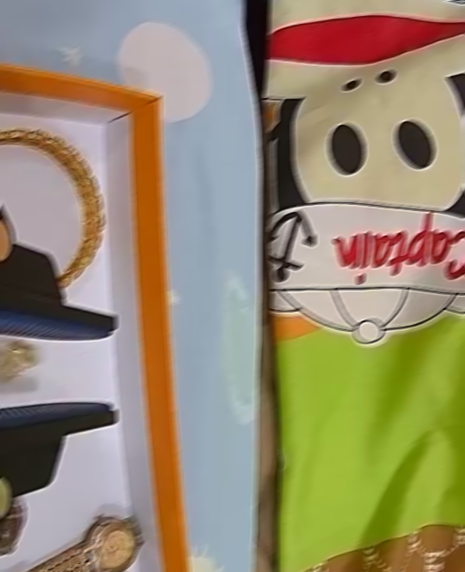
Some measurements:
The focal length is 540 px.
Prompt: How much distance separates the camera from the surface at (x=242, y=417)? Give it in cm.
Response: Looks like 25.6 centimetres.

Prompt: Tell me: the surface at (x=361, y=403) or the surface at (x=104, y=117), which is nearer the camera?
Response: The surface at (x=104, y=117) is closer to the camera.

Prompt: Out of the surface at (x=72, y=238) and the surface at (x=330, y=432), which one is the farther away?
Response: the surface at (x=330, y=432)

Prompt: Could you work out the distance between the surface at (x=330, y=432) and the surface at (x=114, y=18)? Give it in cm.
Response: I'd say 25.0 centimetres.

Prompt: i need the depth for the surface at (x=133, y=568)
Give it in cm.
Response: 19.6 centimetres or so.

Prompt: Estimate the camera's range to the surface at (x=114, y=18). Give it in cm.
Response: Close to 20.3 centimetres.

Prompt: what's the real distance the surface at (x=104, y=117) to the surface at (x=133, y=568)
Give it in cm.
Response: 17.5 centimetres

